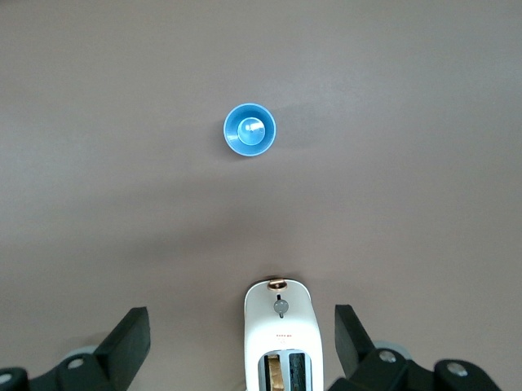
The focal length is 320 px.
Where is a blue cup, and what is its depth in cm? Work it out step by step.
Position in the image: (249, 128)
Edge pixels: (231, 110), (268, 147)
Span in pixels = √((268 − 231)² + (147 − 110)²) = 52 px
True span ≈ 8.8 cm
Distance from the camera = focal length × true span / span in pixels = 320 × 8.8 / 52 = 54.2 cm
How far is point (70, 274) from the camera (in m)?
0.659
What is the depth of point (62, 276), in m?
0.660
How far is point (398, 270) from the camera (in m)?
0.652
